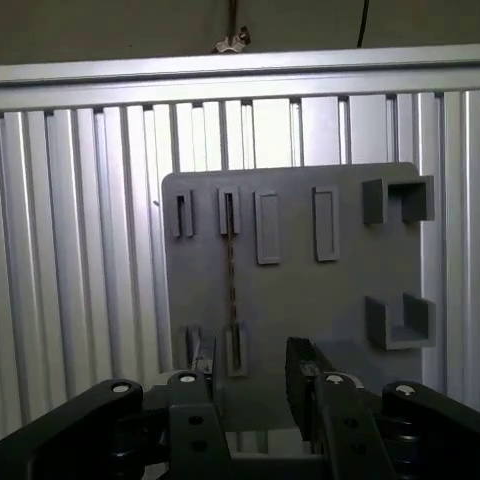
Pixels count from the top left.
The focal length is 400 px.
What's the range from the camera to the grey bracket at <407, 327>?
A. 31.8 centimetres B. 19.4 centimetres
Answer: A
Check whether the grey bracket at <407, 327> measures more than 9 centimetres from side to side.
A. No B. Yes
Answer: A
